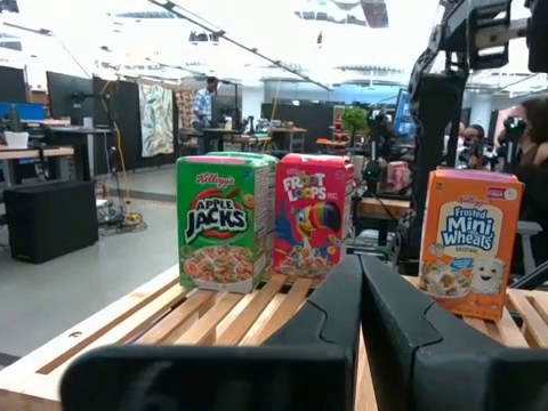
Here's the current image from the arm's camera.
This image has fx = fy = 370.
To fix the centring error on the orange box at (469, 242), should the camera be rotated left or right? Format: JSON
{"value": "right"}
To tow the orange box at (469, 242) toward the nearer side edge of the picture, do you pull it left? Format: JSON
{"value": "no"}
